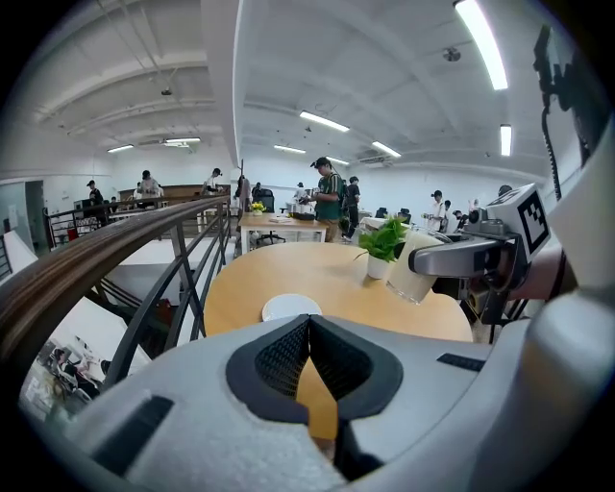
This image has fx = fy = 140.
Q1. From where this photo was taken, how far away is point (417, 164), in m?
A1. Along the camera's viewing axis, point (417, 164) is 3.97 m out.

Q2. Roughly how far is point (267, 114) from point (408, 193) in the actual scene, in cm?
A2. Point (267, 114) and point (408, 193) sit about 551 cm from each other.

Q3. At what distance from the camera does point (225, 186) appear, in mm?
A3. In camera coordinates, point (225, 186) has a depth of 5211 mm.

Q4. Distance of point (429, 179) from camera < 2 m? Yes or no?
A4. no

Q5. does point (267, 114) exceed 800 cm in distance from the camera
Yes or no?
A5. no

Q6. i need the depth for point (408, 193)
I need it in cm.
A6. In camera coordinates, point (408, 193) has a depth of 468 cm.

